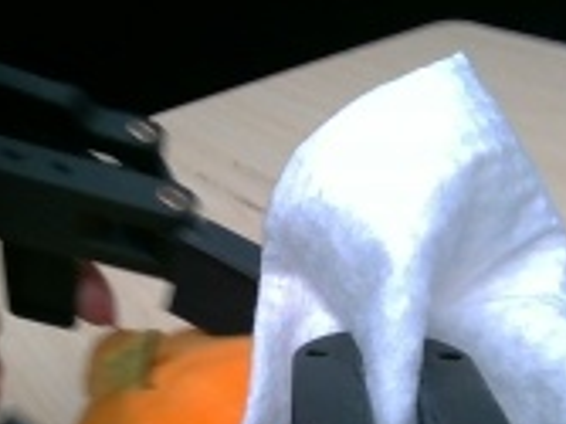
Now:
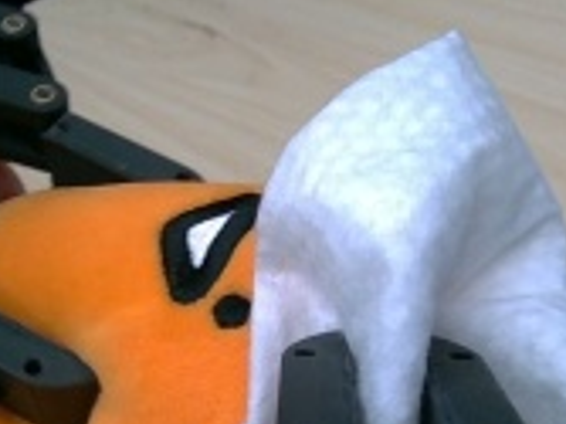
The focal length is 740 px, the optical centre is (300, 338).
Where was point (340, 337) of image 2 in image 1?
moved
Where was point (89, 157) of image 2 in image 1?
moved
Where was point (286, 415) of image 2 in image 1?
on the gripper
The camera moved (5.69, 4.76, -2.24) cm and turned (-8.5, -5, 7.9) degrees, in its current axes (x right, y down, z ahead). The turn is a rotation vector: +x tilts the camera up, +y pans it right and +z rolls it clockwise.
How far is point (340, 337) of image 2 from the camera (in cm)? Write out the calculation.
Same point in image 1: it moved, so can't triangulate
Depth by eye ≈ 9.7 cm
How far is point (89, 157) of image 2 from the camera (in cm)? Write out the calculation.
Same point in image 1: it moved, so can't triangulate
Depth by eye ≈ 15.8 cm
